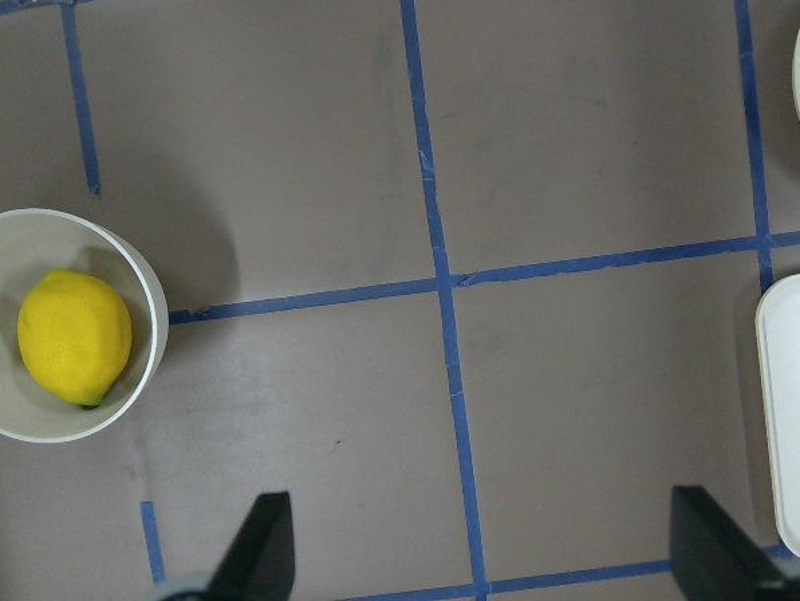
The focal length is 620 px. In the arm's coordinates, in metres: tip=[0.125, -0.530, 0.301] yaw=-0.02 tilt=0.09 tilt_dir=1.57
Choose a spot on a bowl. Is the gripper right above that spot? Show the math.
Bowl: at (40, 239)
Going straight down, the gripper lands at: (450, 348)
Offset right in the image ≈ -0.283 m
Offset up in the image ≈ 0.086 m
Image right, in the arm's axes = (cos(yaw), sin(yaw)) = (cos(-0.02), sin(-0.02)) = (1.000, -0.020)
Image up, in the arm's axes = (-sin(yaw), cos(yaw)) = (0.020, 1.000)
Move = offset right × image right + offset up × image up = -0.283 × (1.000, -0.020) + 0.086 × (0.020, 1.000) = (-0.281, 0.092) m
Target = tip + move = (0.125, -0.530) + (-0.281, 0.092) = (-0.156, -0.438) m
Length of the move = √((-0.281)² + 0.092²) = 0.296 m
Lined up (within 0.02 m)? 0.296 ≥ 0.02, so no
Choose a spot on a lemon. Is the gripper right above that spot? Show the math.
Lemon: at (73, 318)
Going straight down, the gripper lands at: (450, 348)
Offset right in the image ≈ -0.247 m
Offset up in the image ≈ 0.033 m
Image right, in the arm's axes = (cos(yaw), sin(yaw)) = (cos(-0.02), sin(-0.02)) = (1.000, -0.020)
Image up, in the arm's axes = (-sin(yaw), cos(yaw)) = (0.020, 1.000)
Move = offset right × image right + offset up × image up = -0.247 × (1.000, -0.020) + 0.033 × (0.020, 1.000) = (-0.246, 0.038) m
Target = tip + move = (0.125, -0.530) + (-0.246, 0.038) = (-0.121, -0.492) m
Length of the move = √((-0.246)² + 0.038²) = 0.249 m
Lined up (within 0.02 m)? 0.249 ≥ 0.02, so no
